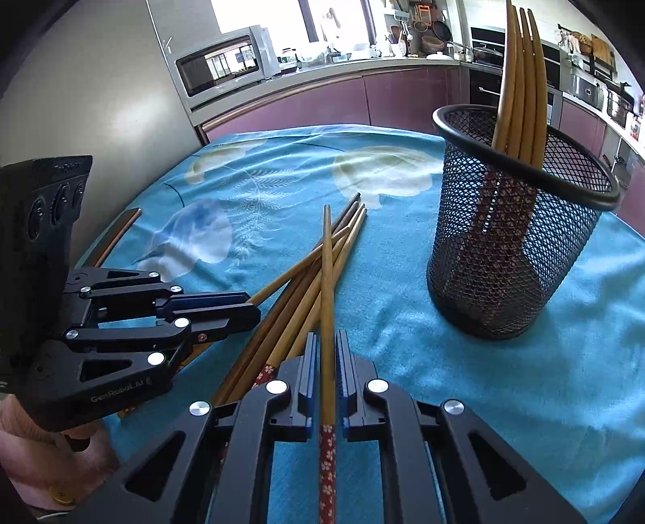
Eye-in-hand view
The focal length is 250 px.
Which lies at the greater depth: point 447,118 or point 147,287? point 147,287
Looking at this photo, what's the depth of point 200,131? 53.7 centimeters
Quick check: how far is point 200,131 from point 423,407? 75.2 centimeters
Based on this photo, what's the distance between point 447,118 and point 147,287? 18.3 centimeters
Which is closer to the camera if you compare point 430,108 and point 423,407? point 423,407
